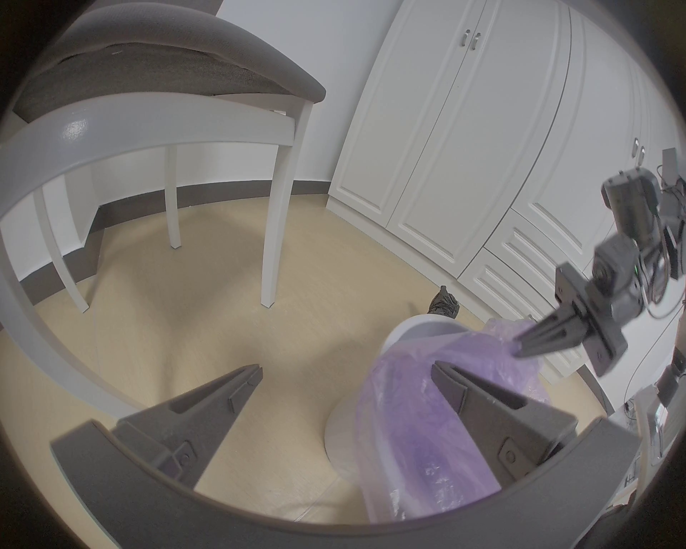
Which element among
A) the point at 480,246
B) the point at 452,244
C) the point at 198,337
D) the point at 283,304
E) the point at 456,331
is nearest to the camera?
the point at 456,331

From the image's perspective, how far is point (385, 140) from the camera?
696 mm

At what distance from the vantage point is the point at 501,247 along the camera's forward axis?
562 mm

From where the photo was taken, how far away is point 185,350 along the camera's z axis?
11.01 inches

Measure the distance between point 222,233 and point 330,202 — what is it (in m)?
0.632

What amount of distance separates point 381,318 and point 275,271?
32.8cm

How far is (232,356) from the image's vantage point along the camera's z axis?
313 mm

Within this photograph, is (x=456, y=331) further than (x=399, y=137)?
No

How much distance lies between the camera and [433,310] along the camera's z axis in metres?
0.470

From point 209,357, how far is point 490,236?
0.921 metres

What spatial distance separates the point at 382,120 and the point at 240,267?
834 mm

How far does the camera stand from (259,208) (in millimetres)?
801

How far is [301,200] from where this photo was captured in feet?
3.391

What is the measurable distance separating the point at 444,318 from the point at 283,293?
393mm

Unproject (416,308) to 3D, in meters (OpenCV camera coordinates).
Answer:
(0.260, 0.115, 0.620)

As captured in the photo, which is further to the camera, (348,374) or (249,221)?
(249,221)

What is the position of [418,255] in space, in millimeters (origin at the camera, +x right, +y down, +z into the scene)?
(348, -94, 807)

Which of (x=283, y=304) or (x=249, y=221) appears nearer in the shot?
(x=283, y=304)

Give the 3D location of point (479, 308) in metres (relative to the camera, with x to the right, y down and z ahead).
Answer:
(0.606, 0.145, 0.694)

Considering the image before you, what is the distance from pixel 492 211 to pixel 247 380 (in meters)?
0.818

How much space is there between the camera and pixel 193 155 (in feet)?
1.709

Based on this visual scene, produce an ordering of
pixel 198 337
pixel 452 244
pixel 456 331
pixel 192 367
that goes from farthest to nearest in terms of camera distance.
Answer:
pixel 452 244 > pixel 198 337 > pixel 192 367 > pixel 456 331

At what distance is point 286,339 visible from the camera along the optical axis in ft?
1.264
